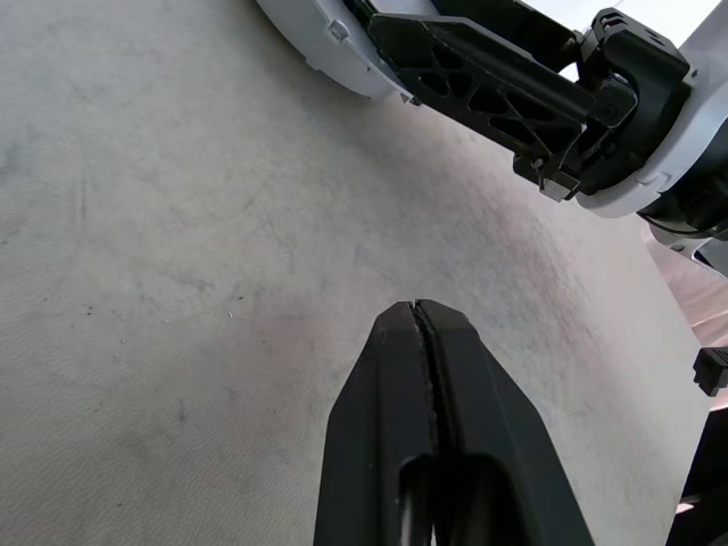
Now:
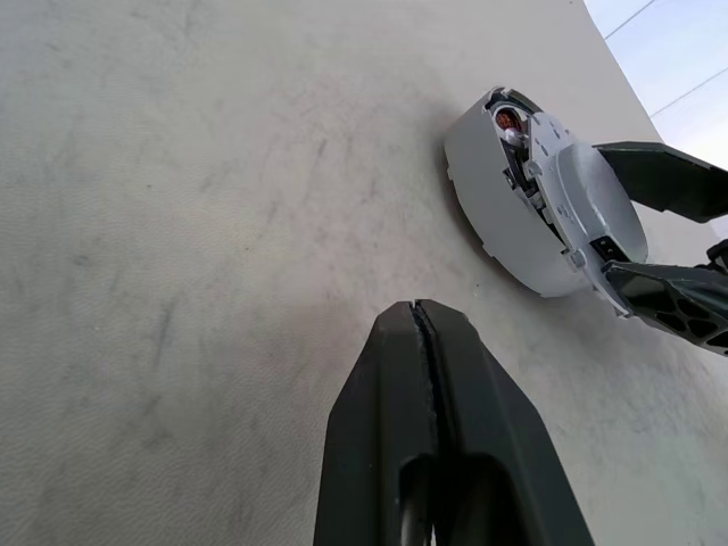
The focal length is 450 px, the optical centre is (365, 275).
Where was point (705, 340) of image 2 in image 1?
moved
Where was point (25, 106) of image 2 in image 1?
out of view
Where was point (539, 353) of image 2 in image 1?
hidden
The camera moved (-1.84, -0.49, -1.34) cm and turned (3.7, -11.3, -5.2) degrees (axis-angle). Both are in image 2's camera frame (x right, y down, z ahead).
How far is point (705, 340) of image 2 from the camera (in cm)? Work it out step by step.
Match in image 1: it moved, so can't triangulate
Estimated depth ≈ 16.4 cm
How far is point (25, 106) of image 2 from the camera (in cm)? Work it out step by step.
Match in image 1: out of view, so can't triangulate
Estimated depth ≈ 10.2 cm
